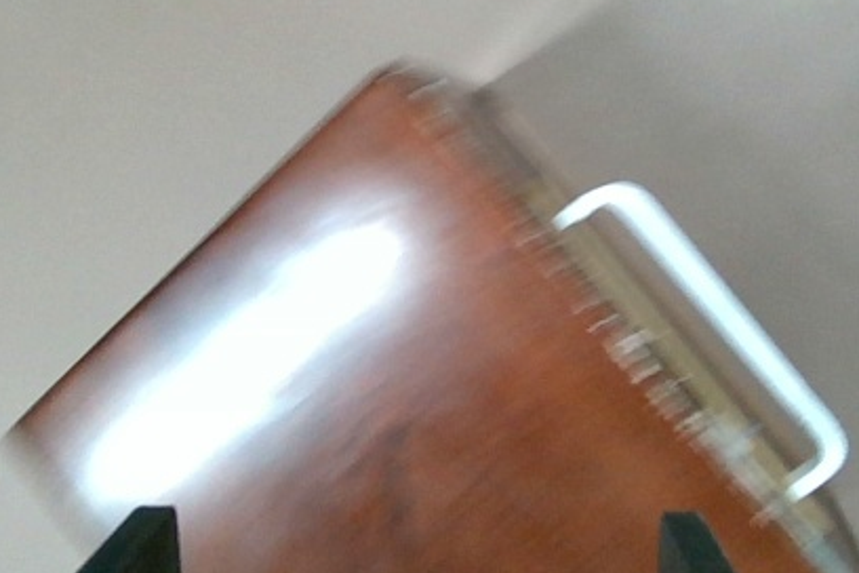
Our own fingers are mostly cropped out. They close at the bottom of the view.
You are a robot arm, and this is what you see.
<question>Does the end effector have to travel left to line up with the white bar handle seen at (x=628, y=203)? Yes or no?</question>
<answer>no</answer>
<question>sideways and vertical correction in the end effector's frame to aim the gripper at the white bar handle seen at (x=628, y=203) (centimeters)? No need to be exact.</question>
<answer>8 centimeters to the right; 6 centimeters up</answer>
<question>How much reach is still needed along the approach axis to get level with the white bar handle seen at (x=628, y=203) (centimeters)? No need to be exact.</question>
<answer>20 centimeters</answer>
